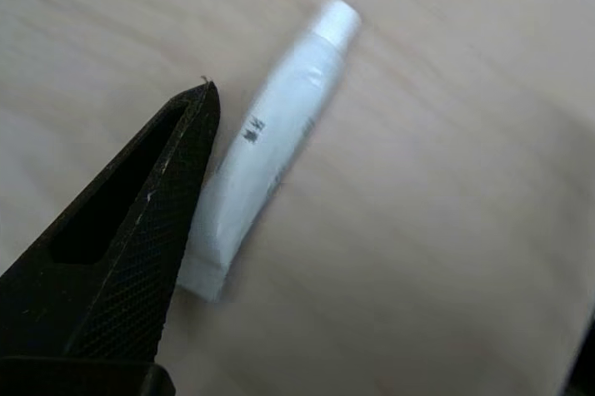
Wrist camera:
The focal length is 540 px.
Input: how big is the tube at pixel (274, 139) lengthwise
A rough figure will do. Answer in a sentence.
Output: The span of the tube at pixel (274, 139) along its longest direction is 8 centimetres.
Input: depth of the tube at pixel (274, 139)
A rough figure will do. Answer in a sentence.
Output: The range from the camera to the tube at pixel (274, 139) is 12 centimetres.
